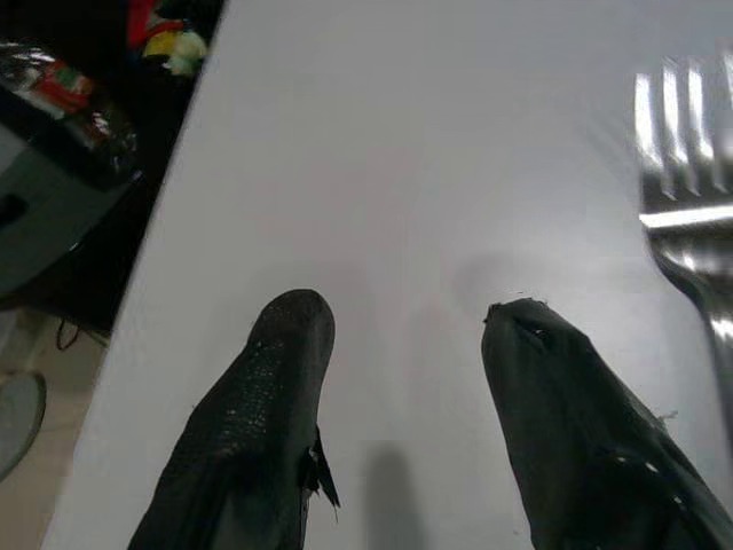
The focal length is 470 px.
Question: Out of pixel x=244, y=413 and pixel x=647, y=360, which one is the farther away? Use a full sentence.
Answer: Between pixel x=244, y=413 and pixel x=647, y=360, the more distant from the lens is pixel x=647, y=360.

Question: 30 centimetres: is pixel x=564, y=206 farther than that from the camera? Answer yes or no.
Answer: no

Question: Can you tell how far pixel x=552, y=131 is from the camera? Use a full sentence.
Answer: The depth of pixel x=552, y=131 is 17.1 centimetres.

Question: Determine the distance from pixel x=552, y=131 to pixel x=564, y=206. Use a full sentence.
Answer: The segment joining pixel x=552, y=131 and pixel x=564, y=206 has a length of 3.4 centimetres.

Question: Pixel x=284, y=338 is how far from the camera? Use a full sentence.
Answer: The distance between the lens and pixel x=284, y=338 is 7.7 centimetres.

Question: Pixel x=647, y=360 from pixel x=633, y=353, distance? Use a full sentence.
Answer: Pixel x=647, y=360 and pixel x=633, y=353 sit about 0.4 centimetres from each other.

